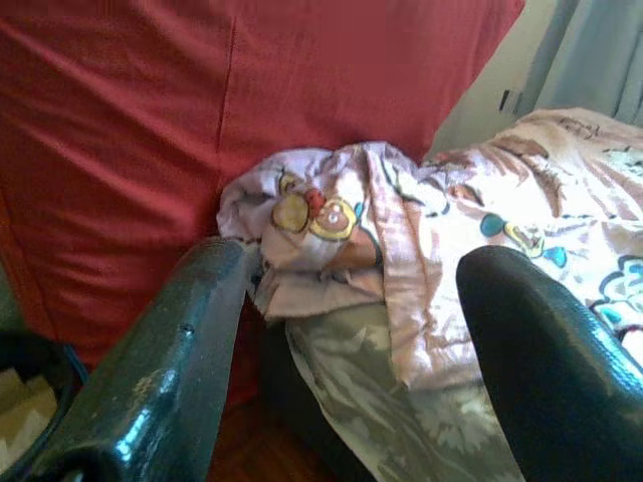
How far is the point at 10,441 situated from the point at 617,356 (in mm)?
905

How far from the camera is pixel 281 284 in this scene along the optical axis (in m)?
0.597

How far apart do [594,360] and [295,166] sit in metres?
0.683

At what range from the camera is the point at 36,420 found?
2.275 feet

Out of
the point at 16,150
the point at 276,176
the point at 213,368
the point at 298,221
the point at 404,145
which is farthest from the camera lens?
the point at 404,145

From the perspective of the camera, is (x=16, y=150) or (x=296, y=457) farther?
(x=296, y=457)

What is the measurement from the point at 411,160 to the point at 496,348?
1012 millimetres

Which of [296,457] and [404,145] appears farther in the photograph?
[404,145]

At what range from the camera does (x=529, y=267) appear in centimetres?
8.5

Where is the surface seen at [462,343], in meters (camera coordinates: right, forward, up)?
(0.175, 0.509, -0.130)

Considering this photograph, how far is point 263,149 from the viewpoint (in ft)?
2.317

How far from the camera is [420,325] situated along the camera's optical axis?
1.735ft

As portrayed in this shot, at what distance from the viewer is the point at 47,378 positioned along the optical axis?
2.288ft

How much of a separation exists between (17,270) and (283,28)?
50.3 cm

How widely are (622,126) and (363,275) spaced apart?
1.242 m

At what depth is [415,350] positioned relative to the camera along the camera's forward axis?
0.508m

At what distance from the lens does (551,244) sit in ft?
2.136

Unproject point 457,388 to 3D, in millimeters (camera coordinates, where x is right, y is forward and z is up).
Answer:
(162, 489, -179)

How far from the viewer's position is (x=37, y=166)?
46.3 cm

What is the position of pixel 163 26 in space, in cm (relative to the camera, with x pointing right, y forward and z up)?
(-17.9, 44.2, 23.9)

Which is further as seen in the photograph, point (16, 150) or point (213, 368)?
point (16, 150)

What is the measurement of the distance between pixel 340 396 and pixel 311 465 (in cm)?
27.2

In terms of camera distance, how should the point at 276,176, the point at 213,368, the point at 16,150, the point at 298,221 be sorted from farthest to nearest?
the point at 276,176 > the point at 298,221 > the point at 16,150 > the point at 213,368
